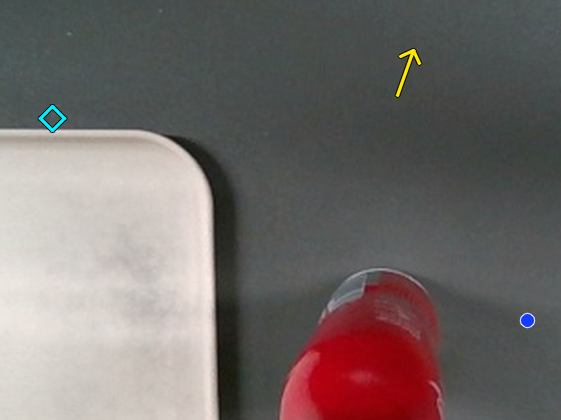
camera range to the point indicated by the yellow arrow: 307 millimeters
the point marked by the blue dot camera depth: 310 millimeters
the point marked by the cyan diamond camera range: 338 millimeters
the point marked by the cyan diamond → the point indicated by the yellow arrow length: 166 millimeters
